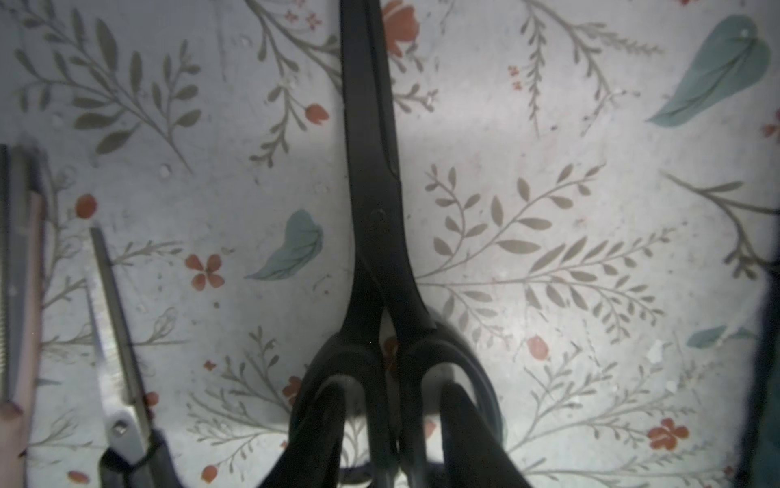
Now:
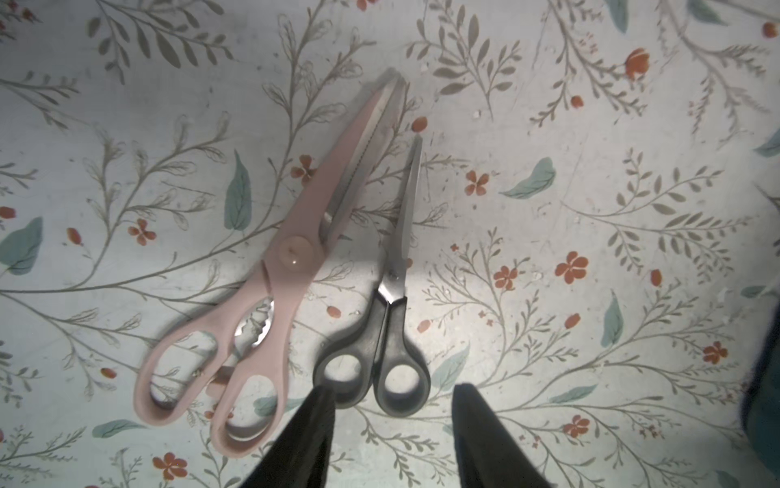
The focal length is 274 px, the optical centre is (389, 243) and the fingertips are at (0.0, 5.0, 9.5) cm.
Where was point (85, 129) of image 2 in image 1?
out of view
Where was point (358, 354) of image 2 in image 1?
out of view
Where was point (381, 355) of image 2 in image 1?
out of view
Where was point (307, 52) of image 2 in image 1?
out of view
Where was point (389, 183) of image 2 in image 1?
[79, 298]
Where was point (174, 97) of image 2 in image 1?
out of view
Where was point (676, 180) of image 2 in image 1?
[525, 198]
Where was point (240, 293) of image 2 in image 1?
out of view
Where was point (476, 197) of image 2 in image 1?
[213, 291]
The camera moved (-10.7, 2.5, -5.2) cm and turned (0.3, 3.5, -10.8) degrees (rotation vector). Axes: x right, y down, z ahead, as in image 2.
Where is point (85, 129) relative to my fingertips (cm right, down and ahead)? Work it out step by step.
Same point in image 1: out of view, so can't triangulate
Depth by eye ≈ 12.5 cm
Right of the camera ≈ -14.0 cm
Down from the camera ≈ -4.9 cm
From the fingertips = (right, down, depth) - fingertips = (-14.0, -4.9, 12.5) - (0.0, 5.0, 9.5) = (-14.0, -9.9, 3.0) cm
If I closed now, would that point be between the fingertips? no
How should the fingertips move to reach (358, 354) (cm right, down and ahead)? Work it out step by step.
Same point in image 1: out of view, so can't triangulate
Depth by eye ≈ 14.4 cm
Right of the camera ≈ -1.7 cm
Down from the camera ≈ 5.5 cm
From the fingertips = (right, down, depth) - fingertips = (-1.7, 5.5, 14.4) - (0.0, 5.0, 9.5) = (-1.7, 0.5, 4.9) cm
If I closed now, would that point be between the fingertips? no
